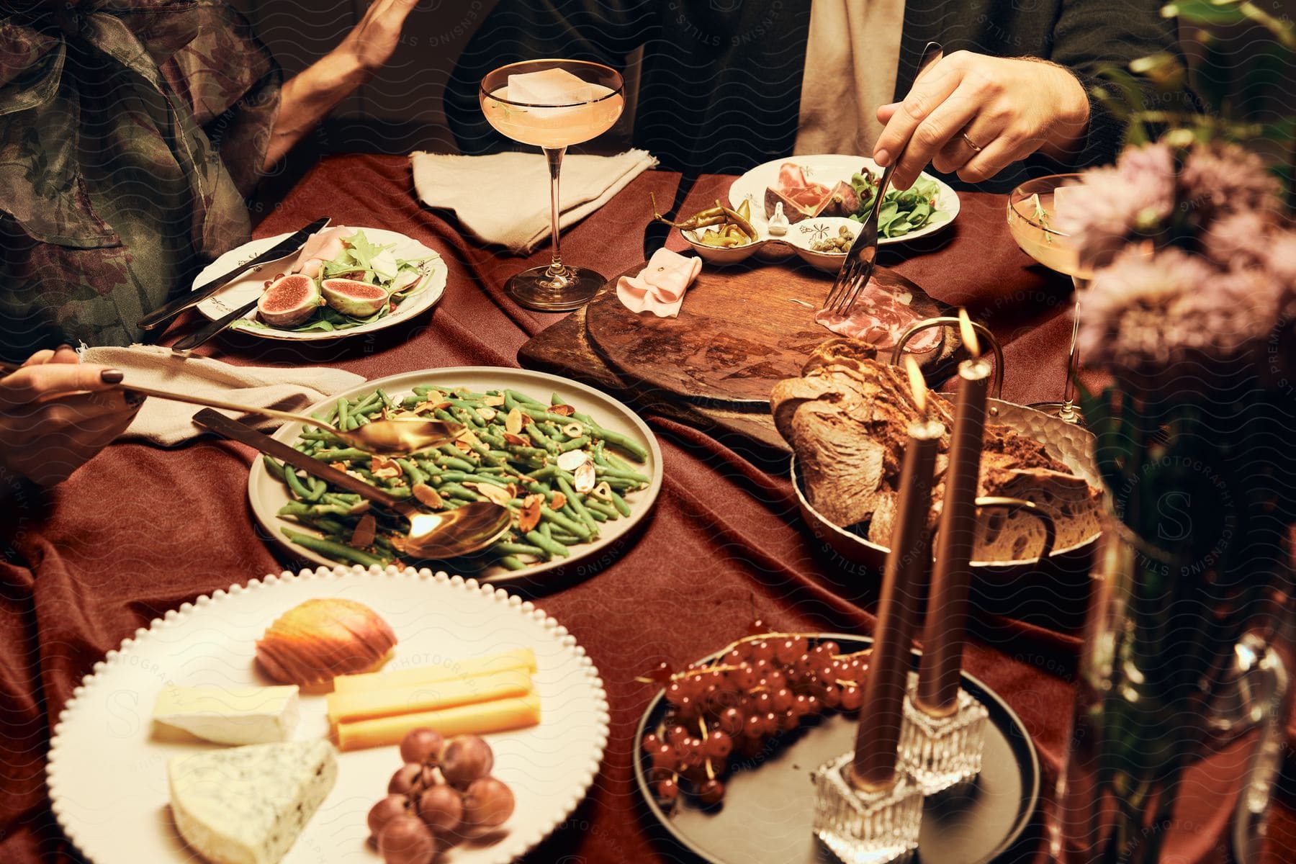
> what depth is the plate of green beans at pixel (497, 460) at
(Unit: centimeters)
106.5
> Find the depth of the gold serving spoon at pixel (421, 522). (Unit: centimeters)
99.7
> Need depth of the tall taper candle at pixel (897, 604) from the camera. (Unit: centimeters)
72.1
> The white ceramic plate at pixel (481, 382) or the crusty bread loaf: which one is farther away from the camera?
white ceramic plate
